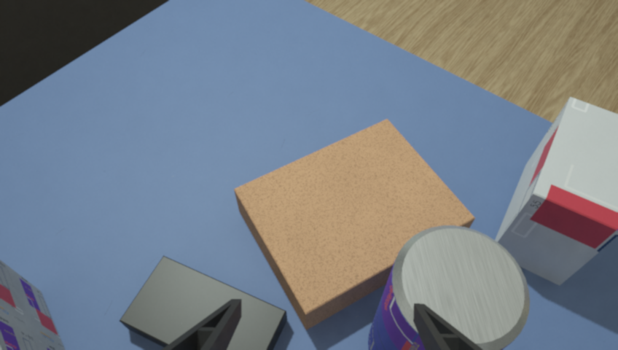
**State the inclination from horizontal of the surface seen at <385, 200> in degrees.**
0 degrees

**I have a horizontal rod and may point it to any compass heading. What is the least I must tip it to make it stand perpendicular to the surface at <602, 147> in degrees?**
90 degrees

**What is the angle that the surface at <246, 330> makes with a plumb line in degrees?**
90 degrees

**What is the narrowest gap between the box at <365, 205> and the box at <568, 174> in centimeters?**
2 cm

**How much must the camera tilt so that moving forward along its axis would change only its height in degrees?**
35 degrees

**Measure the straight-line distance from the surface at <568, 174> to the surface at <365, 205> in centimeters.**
14 cm

